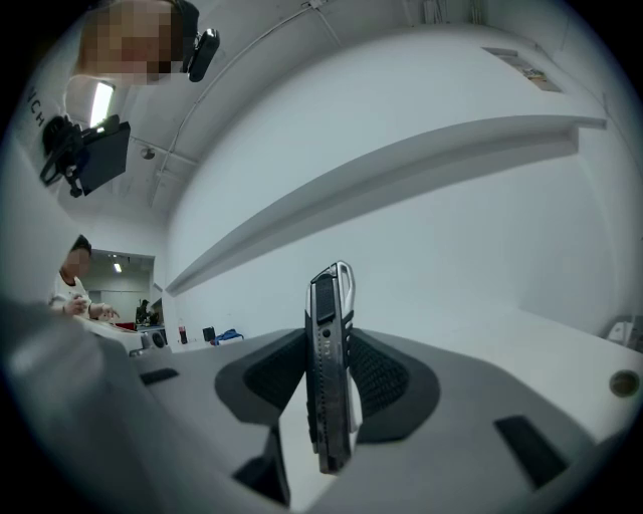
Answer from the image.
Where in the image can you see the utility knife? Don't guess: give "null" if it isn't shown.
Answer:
327,366
